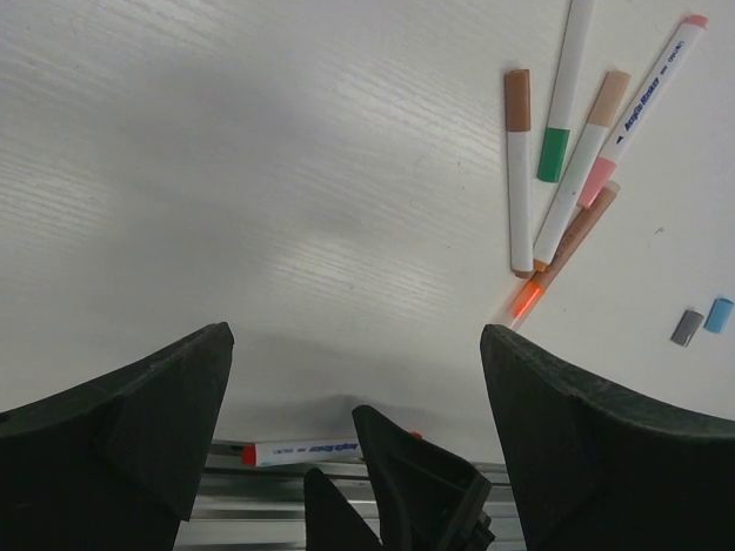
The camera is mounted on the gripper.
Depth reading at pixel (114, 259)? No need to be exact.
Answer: I'd estimate 206 mm.
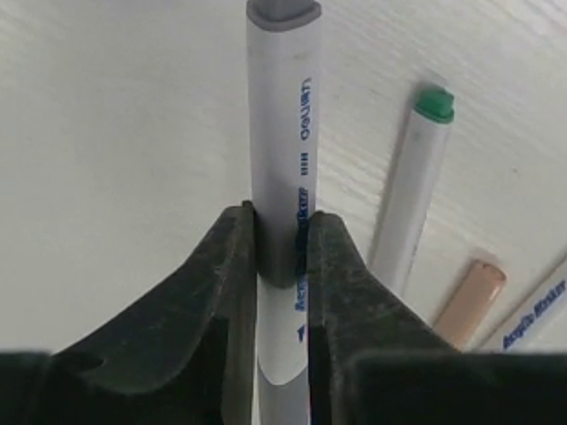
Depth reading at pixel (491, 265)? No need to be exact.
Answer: I'd estimate 247 mm.
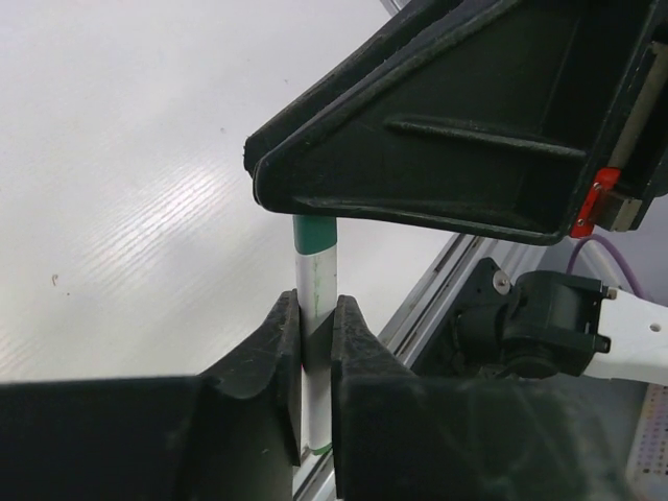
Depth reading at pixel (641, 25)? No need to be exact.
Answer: I'd estimate 85 mm.
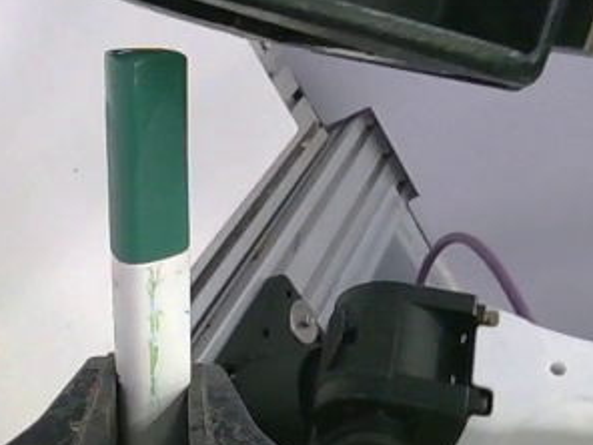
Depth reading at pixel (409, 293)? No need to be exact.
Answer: I'd estimate 383 mm.
